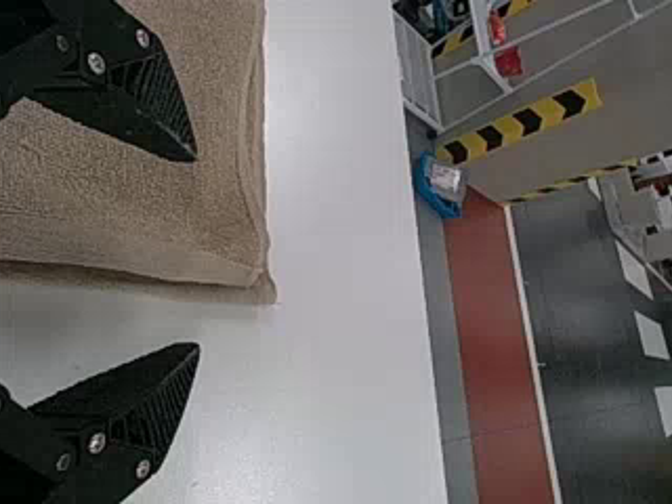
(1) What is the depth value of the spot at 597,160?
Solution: 2.33 m
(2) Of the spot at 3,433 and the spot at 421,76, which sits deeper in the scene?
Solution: The spot at 421,76
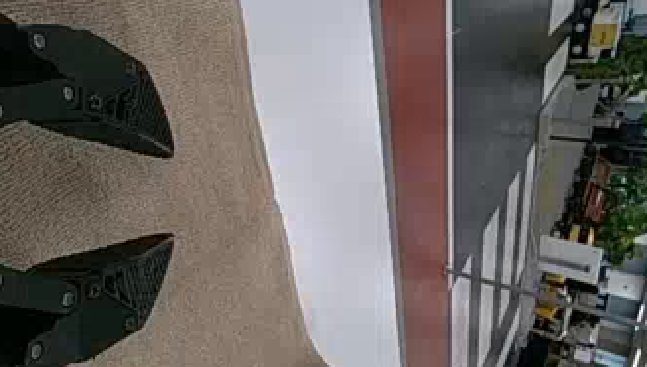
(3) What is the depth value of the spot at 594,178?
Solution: 10.54 m
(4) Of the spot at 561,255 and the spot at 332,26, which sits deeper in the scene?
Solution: The spot at 561,255
